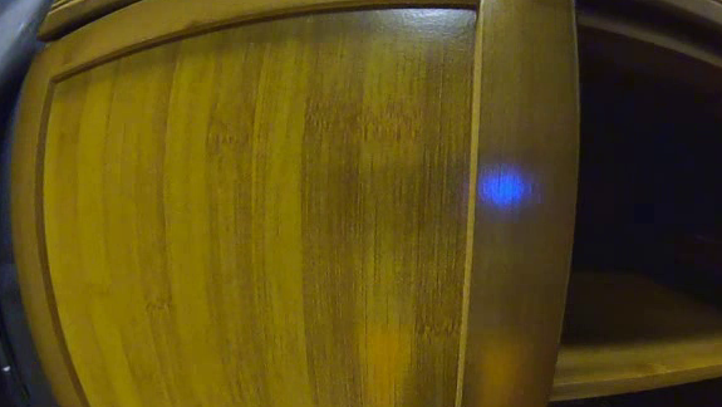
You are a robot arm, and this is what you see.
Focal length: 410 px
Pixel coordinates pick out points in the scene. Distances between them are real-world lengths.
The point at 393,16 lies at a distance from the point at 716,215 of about 34.6 centimeters.
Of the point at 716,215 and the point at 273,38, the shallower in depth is the point at 273,38.
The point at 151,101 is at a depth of 14.2 centimeters.
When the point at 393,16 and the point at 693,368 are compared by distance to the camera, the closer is the point at 393,16.
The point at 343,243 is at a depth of 12.9 centimeters.
